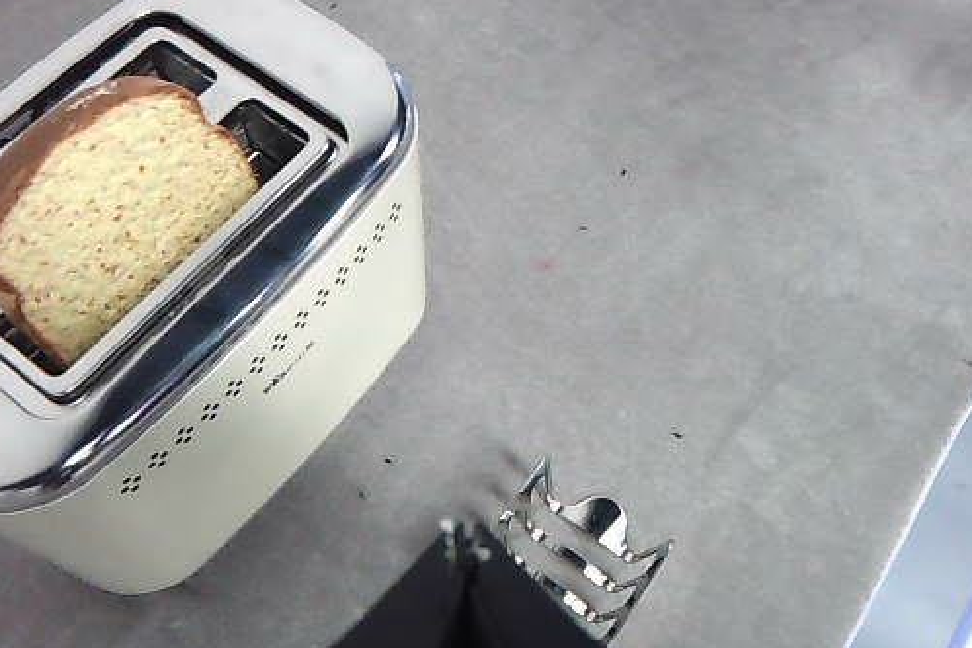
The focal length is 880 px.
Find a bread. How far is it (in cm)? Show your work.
Pixel: (123, 178)
Endpoints: (28, 127), (165, 274)
Span in the image = sqrt((165 - 28)**2 + (274 - 127)**2) = 201 px
Physical span ~ 7.0 cm
Distance = focal length * physical span / span in the image = 880 * 7.0 / 201 = 30.6 cm
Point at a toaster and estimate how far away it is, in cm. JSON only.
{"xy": [123, 461], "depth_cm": 33.0}
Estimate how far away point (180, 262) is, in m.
0.35
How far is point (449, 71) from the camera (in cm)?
62.4
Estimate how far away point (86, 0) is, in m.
0.64
